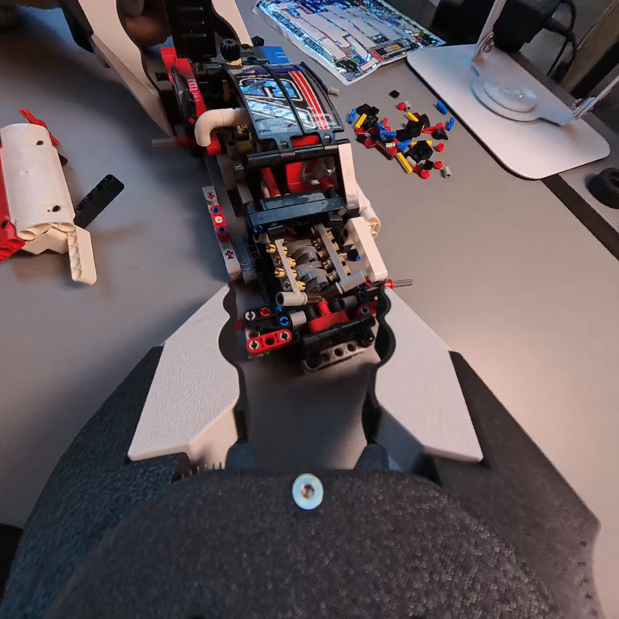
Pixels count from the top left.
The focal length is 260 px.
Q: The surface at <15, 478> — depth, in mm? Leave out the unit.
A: 119
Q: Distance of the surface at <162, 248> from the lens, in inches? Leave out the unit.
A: 6.9
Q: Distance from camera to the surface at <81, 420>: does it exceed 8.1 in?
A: no
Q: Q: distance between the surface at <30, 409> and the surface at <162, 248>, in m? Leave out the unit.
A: 0.110
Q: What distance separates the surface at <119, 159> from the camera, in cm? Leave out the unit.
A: 19.8
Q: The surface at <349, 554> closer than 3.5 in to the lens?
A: yes
